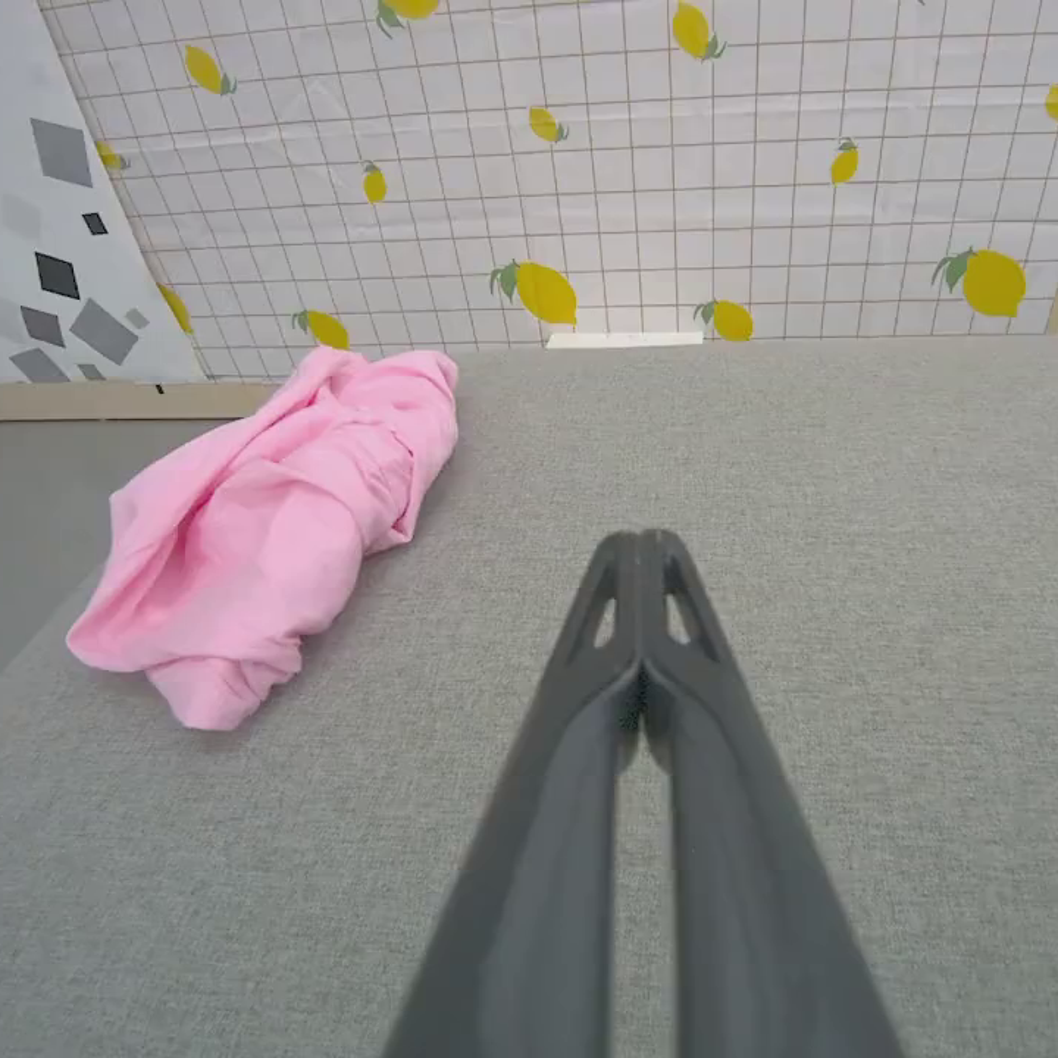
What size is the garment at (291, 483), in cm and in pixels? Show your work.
True span ≈ 20.4 cm
Endpoints: (129, 672), (404, 352)
Apparent span = √((404 − 129)² + (672 − 352)²) = 422 px
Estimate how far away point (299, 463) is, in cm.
29.6
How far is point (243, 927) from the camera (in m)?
0.210
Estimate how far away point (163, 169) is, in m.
0.924
